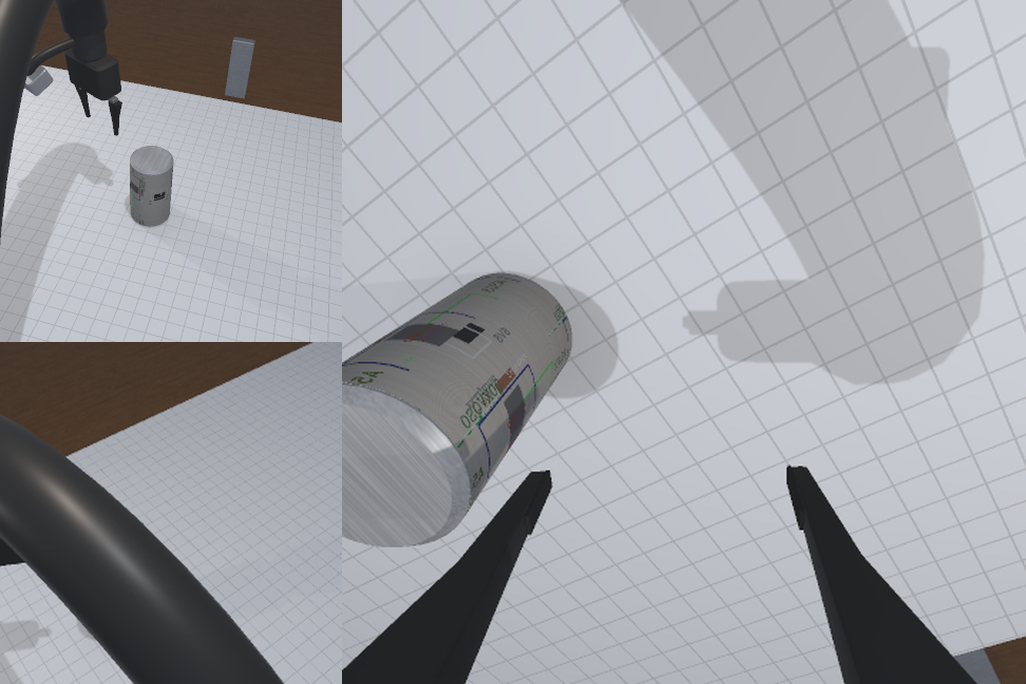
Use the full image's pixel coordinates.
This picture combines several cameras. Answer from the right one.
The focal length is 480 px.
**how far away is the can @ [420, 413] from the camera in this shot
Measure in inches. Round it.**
6 in

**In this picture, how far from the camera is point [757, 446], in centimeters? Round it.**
29 cm

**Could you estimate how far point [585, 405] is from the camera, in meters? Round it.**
0.28 m

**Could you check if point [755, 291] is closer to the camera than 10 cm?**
No

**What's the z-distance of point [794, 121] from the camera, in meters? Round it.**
0.21 m

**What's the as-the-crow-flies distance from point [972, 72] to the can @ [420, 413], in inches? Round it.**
10 in

